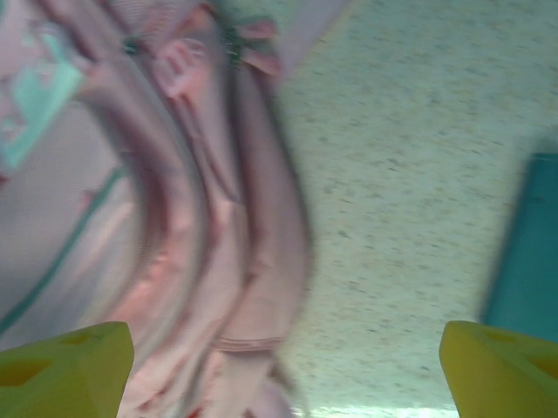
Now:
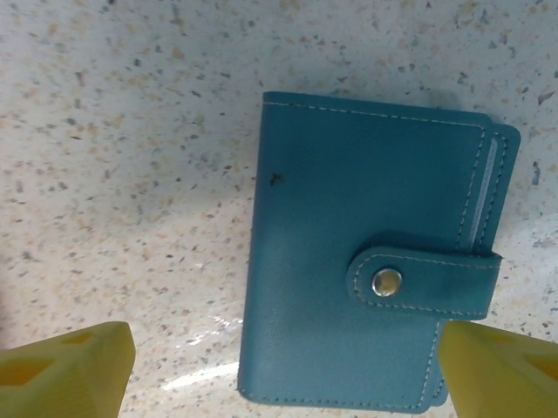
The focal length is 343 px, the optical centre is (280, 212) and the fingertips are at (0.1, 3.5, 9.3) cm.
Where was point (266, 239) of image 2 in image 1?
[523, 234]
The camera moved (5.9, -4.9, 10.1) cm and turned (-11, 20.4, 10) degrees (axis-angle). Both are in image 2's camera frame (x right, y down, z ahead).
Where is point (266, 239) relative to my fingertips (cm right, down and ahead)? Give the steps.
Match in image 1: (523, 234)
Lens distortion: small
Corrected for the turn = (523, 234) rotated by (11, -20.4, -10) degrees = (369, 142)
Shift in x = 369 − 266 = 103 px
Pixels from centre = 369 − 280 = 89 px
Depth = (focal length × move right − pixels from centre × move ahead) ÷ shift = (343 × 5.9 − 89 × 10.1) ÷ 103 = (2023.7 − 898.9) ÷ 103 = 1124.8 ÷ 103 = 10.9 cm
Right of the camera = (x − centre x) × depth ÷ focal length = (266 − 280) × 10.9 ÷ 343 = -0.4 cm
Down from the camera = (y − centre y) × depth ÷ focal length = (239 − 212) × 10.9 ÷ 343 = 0.9 cm
Offset = (right, down, depth) − fingertips = (-0.4, 0.9, 10.9) − (0.1, 3.5, 9.3) = (-0.5, -2.6, 1.6) cm
Between the fingers? no
